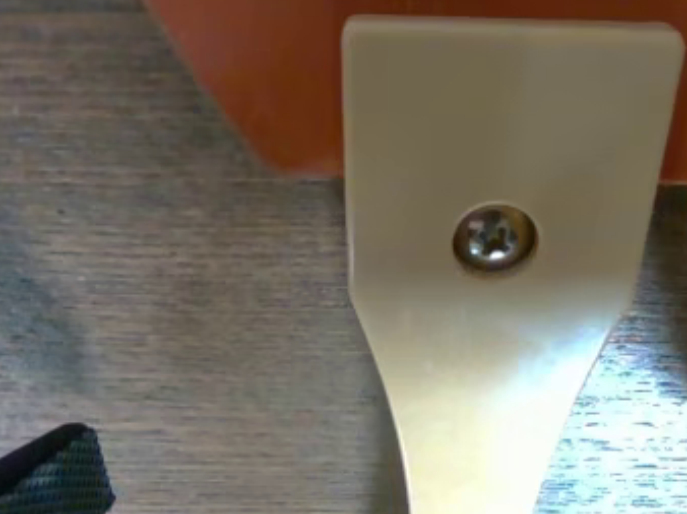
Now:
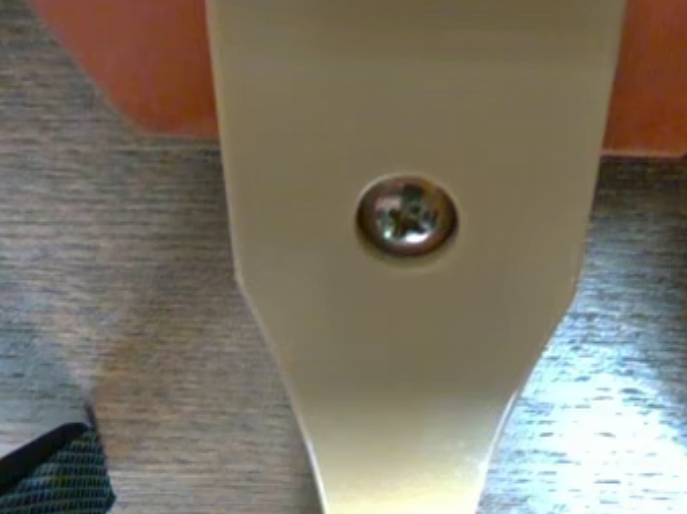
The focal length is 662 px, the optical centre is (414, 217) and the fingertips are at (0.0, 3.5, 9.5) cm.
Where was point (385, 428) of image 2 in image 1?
[464, 422]
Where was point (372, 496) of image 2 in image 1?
[449, 484]
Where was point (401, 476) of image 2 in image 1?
[475, 464]
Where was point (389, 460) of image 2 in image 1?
[465, 450]
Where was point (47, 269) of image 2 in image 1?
[159, 284]
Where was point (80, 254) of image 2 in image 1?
[190, 271]
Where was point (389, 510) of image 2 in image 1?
[463, 496]
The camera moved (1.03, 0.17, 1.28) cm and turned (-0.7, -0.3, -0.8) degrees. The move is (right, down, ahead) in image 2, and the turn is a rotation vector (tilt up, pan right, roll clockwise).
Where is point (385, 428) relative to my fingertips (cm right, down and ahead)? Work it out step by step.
Same point in image 1: (464, 422)
Lens distortion: small
Without the rotation = (464, 422) rotated by (0.7, 0.3, 0.8) degrees = (464, 414)
Disparity in x = 464 − 385 = 79 px
Pixels from centre = 464 − 414 = 50 px
Depth = (focal length × move right − pixels from centre × move ahead) / disparity = (662 × 1.03 − 50 × 1.28) / 79 = (681.86 − 64) / 79 = 617.86 / 79 = 7.8 cm
Right of the camera = (x − centre x) × depth / focal length = (385 − 414) × 7.8 / 662 = -0.3 cm
Down from the camera = (y − centre y) × depth / focal length = (428 − 217) × 7.8 / 662 = 2.5 cm
Offset = (right, down, depth) − fingertips = (-0.3, 2.5, 7.8) − (0.0, 3.5, 9.5) = (-0.3, -1.0, -1.7) cm
Between the fingers? maybe
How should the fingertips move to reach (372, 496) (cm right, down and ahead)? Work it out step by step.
Same point in image 1: (449, 484)
Lens distortion: small
Without the rotation = (449, 484) rotated by (0.7, 0.3, 0.8) degrees = (449, 475)
Disparity in x = 449 − 372 = 77 px
Pixels from centre = 449 − 414 = 35 px
Depth = (focal length × move right − pixels from centre × move ahead) / disparity = (662 × 1.03 − 35 × 1.28) / 77 = (681.86 − 44.8) / 77 = 637.06 / 77 = 8.3 cm
Right of the camera = (x − centre x) × depth / focal length = (372 − 414) × 8.3 / 662 = -0.5 cm
Down from the camera = (y − centre y) × depth / focal length = (496 − 217) × 8.3 / 662 = 3.5 cm
Offset = (right, down, depth) − fingertips = (-0.5, 3.5, 8.3) − (0.0, 3.5, 9.5) = (-0.5, 0.0, -1.2) cm
Between the fingers? yes
